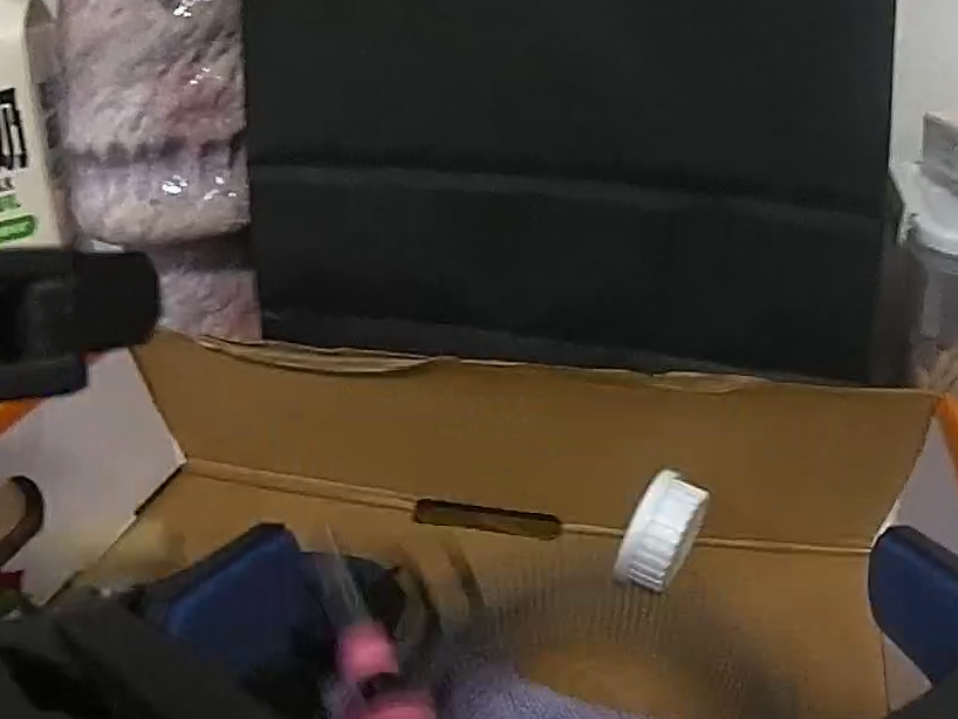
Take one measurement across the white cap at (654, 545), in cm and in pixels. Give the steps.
True span ≈ 3.9 cm
Opposite edges: (634, 586), (687, 481)
Span in pixels = √((687 − 634)² + (586 − 481)²) = 118 px
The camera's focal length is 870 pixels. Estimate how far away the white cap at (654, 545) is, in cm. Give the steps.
Distance from the camera = focal length × true span ÷ span in pixels = 870 × 3.9 ÷ 118 = 28.8 cm
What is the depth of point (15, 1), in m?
0.323
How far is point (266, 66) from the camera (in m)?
0.323
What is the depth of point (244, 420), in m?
0.334
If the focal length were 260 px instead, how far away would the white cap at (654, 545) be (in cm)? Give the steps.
Distance from the camera = focal length × true span ÷ span in pixels = 260 × 3.9 ÷ 118 = 8.6 cm
